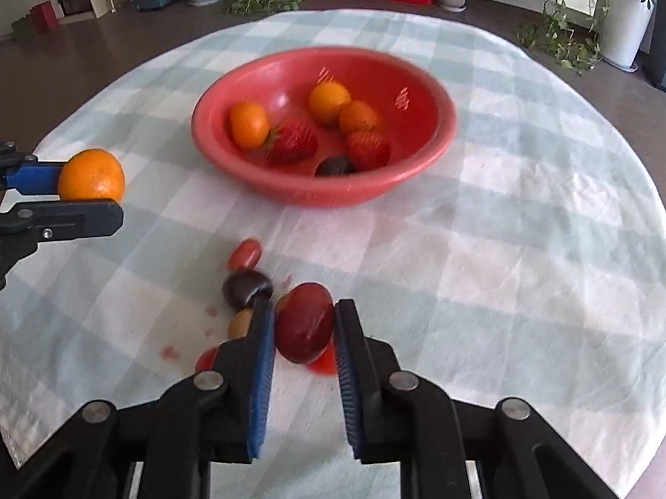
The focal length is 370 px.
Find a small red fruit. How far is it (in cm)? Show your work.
Pixel: (245, 254)
Endpoints: (231, 271), (260, 243)
Span in pixels = √((260 - 231)² + (271 - 243)²) = 40 px
Actual span ≈ 2.6 cm
Depth = focal length · actual span / span in pixels = 370 · 2.6 / 40 = 24.1 cm
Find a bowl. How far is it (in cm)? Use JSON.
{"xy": [435, 154], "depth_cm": 21.5}
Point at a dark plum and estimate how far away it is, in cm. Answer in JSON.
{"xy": [245, 285], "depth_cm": 21.3}
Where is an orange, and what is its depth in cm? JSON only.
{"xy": [91, 175], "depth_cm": 15.6}
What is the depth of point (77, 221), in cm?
14.4
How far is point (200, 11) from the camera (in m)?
2.002
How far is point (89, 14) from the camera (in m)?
2.465
